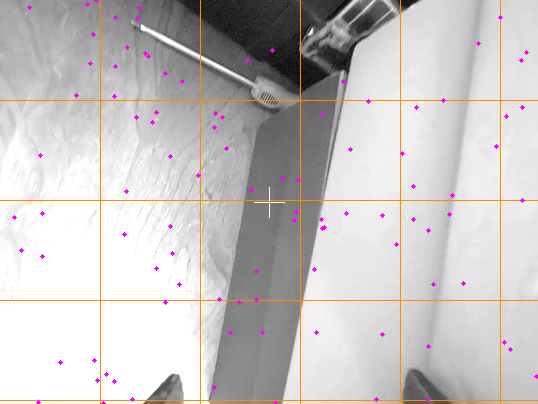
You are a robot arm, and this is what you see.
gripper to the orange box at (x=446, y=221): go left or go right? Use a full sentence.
The orange box at (x=446, y=221) is positioned to the gripper's right.
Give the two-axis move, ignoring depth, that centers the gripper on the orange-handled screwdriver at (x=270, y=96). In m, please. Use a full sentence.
Depth aside, aligning with the orange-handled screwdriver at (x=270, y=96) needs a move of 0.025 m to the left and 0.062 m up.
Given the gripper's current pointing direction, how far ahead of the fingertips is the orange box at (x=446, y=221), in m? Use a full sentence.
The orange box at (x=446, y=221) lies ahead of the gripper tips, along the gripper axis, by 0.025 m.
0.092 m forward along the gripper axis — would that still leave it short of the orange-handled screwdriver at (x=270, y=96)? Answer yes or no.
Yes
